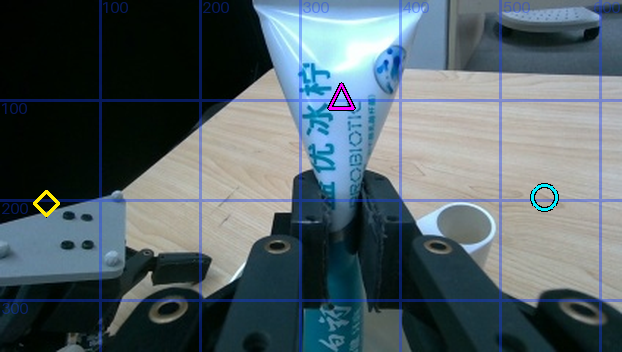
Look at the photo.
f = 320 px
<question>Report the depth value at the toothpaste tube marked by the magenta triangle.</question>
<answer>Close to 7.5 centimetres.</answer>
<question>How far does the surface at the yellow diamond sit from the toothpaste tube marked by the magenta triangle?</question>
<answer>140.9 centimetres</answer>
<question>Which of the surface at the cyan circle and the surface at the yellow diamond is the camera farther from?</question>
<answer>The surface at the yellow diamond is further.</answer>
